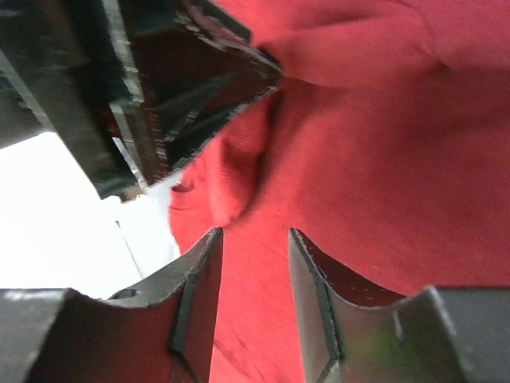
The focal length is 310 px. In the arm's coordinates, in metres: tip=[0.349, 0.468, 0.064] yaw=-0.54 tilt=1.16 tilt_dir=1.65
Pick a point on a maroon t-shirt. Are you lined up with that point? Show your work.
Maroon t-shirt: pixel (378, 152)
Where the gripper would land if lowered straight down: (322, 227)
Error right in the picture ~ 0.036 m
Error up in the picture ~ 0.039 m
Picture right, in the arm's axes = (cos(yaw), sin(yaw)) = (cos(-0.54), sin(-0.54)) = (0.858, -0.514)
Picture up, in the arm's axes = (-sin(yaw), cos(yaw)) = (0.514, 0.858)
Move = error right * picture right + error up * picture up = 0.036 * (0.858, -0.514) + 0.039 * (0.514, 0.858) = (0.051, 0.015) m
Target = tip + move = (0.349, 0.468) + (0.051, 0.015) = (0.400, 0.483) m
Distance to move = sqrt(0.051**2 + 0.015**2) = 0.053 m
Lined up (within 0.02 m)? 0.053 >= 0.02, so no
